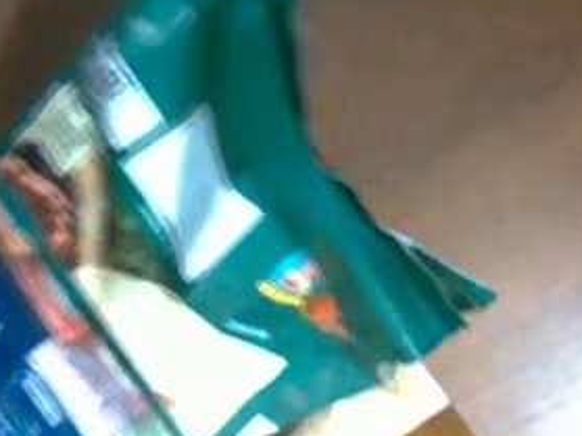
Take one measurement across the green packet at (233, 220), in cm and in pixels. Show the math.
Physical span ~ 20.1 cm
Edge pixels: (114, 18), (339, 399)
Span in the image = sqrt((339 - 114)**2 + (399 - 18)**2) = 442 px
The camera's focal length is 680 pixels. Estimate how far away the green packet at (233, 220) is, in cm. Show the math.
Depth = focal length * physical span / span in the image = 680 * 20.1 / 442 = 30.9 cm
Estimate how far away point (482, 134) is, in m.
0.371
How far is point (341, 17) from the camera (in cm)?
37.3
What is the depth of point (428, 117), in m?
0.372
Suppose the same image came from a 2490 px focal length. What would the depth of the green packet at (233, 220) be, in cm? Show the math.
Depth = focal length * physical span / span in the image = 2490 * 20.1 / 442 = 113.2 cm
